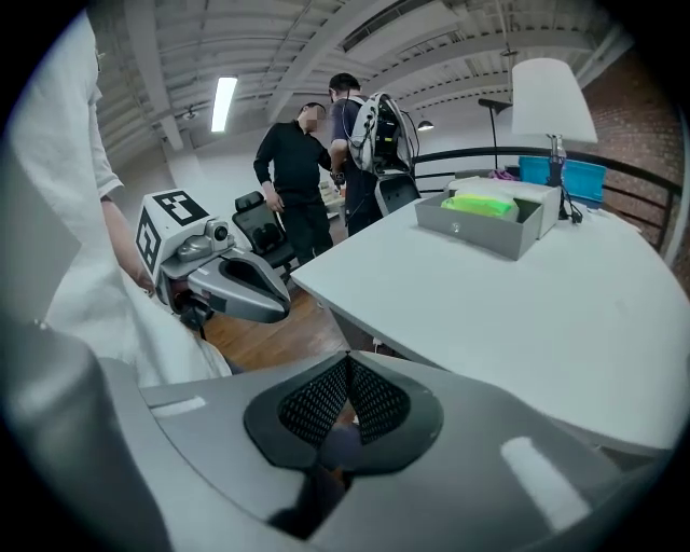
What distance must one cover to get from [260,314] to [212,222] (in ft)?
0.40

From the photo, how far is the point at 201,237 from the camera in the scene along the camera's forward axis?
144mm

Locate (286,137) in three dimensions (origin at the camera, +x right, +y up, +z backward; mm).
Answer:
(-406, 915, -877)

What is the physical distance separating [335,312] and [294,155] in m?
1.17

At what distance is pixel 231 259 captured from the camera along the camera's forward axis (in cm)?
16.9

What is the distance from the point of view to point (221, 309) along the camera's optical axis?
0.12 meters

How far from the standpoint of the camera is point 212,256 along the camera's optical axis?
15.3cm

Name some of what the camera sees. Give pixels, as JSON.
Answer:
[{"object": "pack", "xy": [481, 202]}, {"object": "container", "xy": [483, 232]}]

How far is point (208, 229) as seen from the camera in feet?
0.48

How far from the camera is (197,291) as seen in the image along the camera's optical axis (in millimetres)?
123

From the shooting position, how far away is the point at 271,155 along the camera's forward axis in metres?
0.91

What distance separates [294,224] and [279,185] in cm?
30.4

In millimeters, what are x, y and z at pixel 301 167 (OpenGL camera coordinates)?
(-312, 730, -995)

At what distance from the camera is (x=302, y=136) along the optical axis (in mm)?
934
